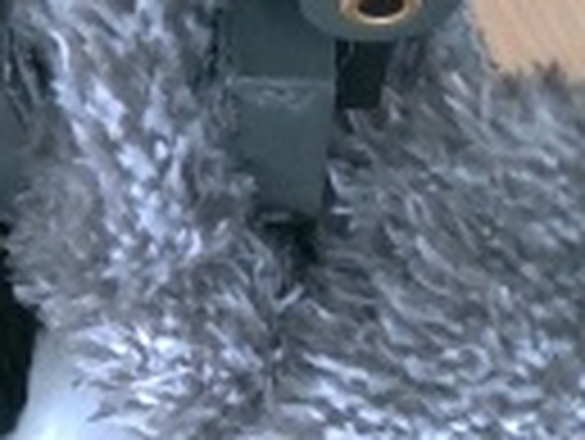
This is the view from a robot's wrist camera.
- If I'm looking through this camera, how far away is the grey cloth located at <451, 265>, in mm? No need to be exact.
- 99 millimetres
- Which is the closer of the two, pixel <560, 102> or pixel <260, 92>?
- pixel <260, 92>
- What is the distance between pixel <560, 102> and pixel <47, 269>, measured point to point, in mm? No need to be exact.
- 53 millimetres
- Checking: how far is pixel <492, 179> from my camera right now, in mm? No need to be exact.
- 101 millimetres
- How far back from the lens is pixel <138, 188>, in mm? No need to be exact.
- 82 millimetres
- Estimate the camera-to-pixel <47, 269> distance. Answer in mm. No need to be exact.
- 91 millimetres
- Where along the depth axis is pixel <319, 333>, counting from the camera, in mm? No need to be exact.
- 98 millimetres
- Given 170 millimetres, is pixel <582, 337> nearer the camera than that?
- yes
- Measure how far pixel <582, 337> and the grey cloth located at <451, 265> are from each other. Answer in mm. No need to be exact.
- 15 millimetres
